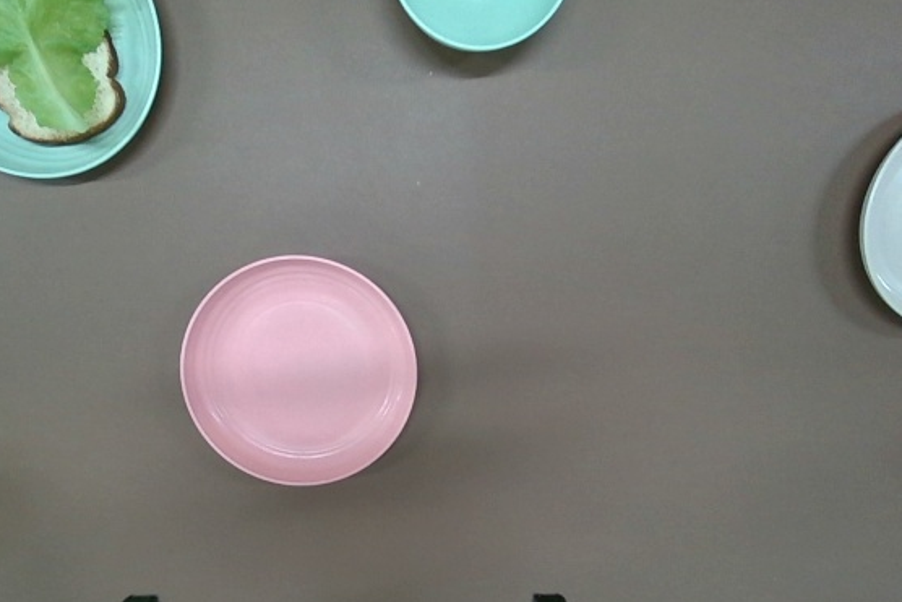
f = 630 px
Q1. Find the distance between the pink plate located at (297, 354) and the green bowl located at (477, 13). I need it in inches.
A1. ~12.0 in.

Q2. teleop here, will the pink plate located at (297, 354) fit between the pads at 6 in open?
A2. No.

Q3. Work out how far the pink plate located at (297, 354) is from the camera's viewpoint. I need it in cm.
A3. ~54.8 cm.

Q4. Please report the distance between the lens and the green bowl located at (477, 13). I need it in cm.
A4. ~47.5 cm.

